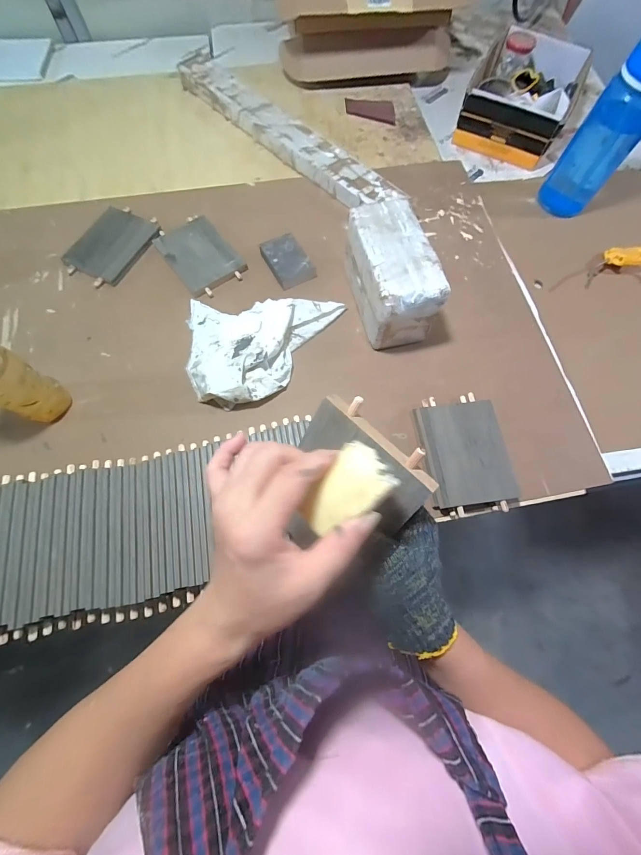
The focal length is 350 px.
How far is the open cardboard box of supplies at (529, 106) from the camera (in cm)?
79.3
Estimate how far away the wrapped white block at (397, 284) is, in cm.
58.1
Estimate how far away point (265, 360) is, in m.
0.55
